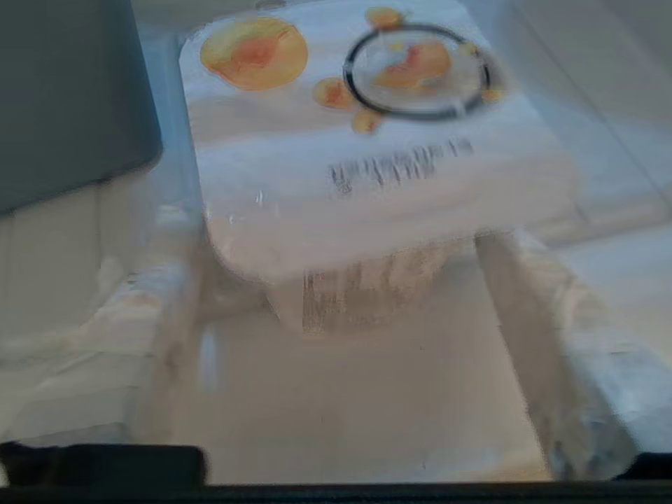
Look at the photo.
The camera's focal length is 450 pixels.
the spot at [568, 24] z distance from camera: 20.5 centimeters
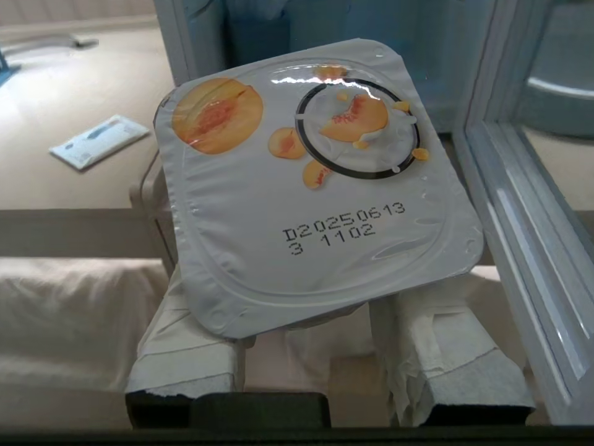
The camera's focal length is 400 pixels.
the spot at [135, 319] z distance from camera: 80.1 centimeters
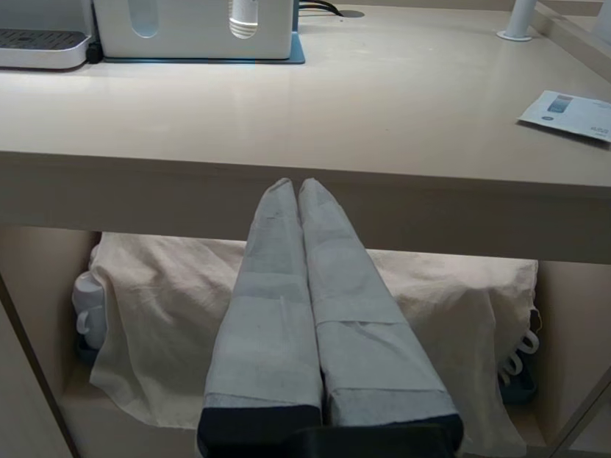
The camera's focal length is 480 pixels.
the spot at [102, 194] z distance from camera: 49.2 centimeters
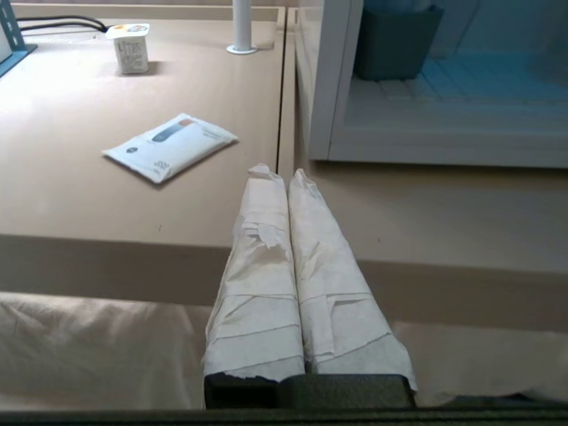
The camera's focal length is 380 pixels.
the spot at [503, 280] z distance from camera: 33.9 centimeters
